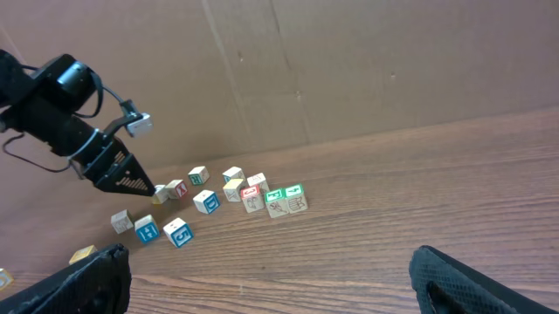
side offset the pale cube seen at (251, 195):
left 4.5 cm
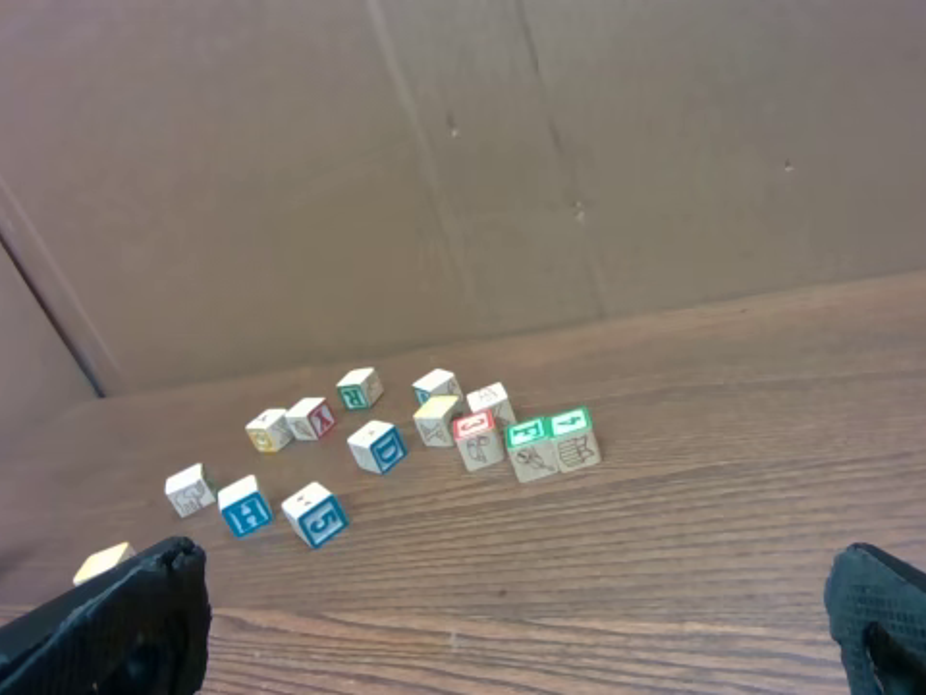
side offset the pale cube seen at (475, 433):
left 4.5 cm
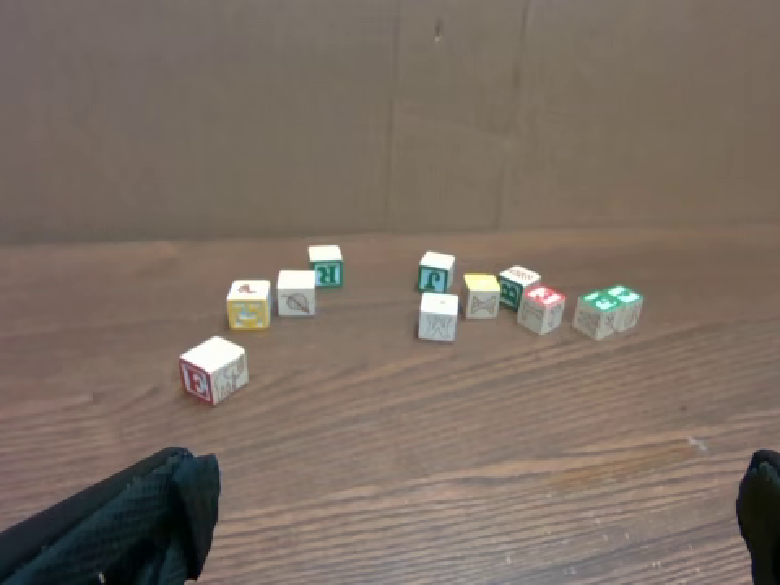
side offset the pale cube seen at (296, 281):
left 13.7 cm
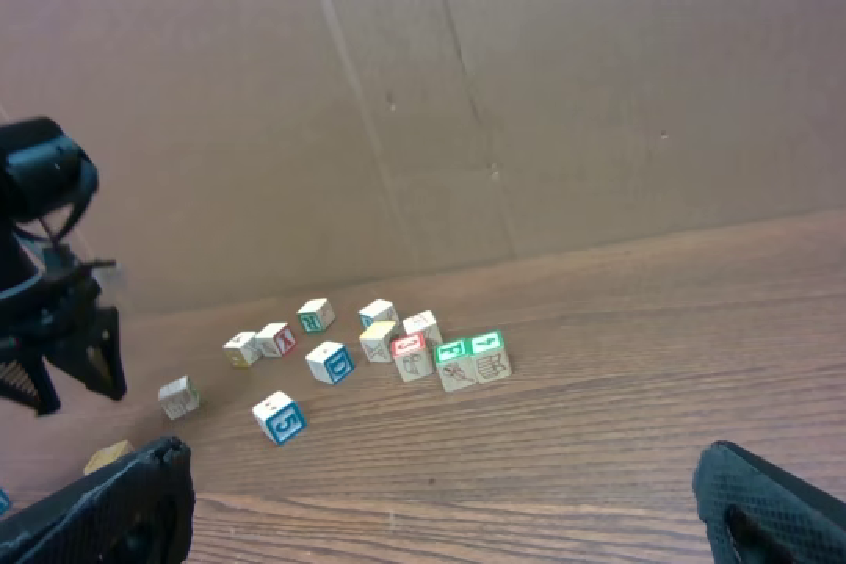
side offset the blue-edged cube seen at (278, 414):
left 15.7 cm
